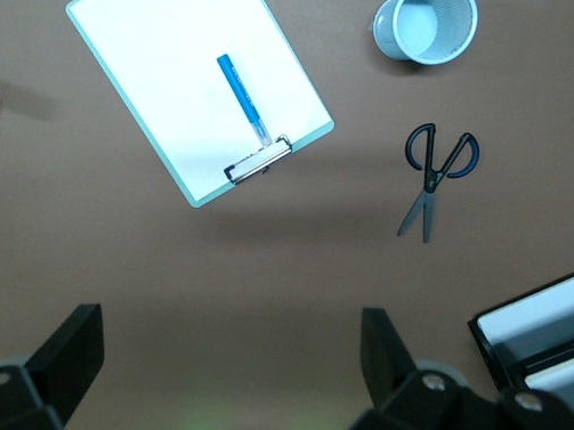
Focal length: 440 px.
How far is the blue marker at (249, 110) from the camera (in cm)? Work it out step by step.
Physical size ≈ 12.9 cm
Edge pixels: (221, 56), (267, 145)
Size in the image = sqrt((267 - 221)^2 + (145 - 56)^2) = 100 px
Depth = focal length * physical size / size in the image = 440 * 12.9 / 100 = 56.8 cm
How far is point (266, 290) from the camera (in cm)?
62.7
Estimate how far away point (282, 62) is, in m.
0.567
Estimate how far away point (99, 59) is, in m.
0.570
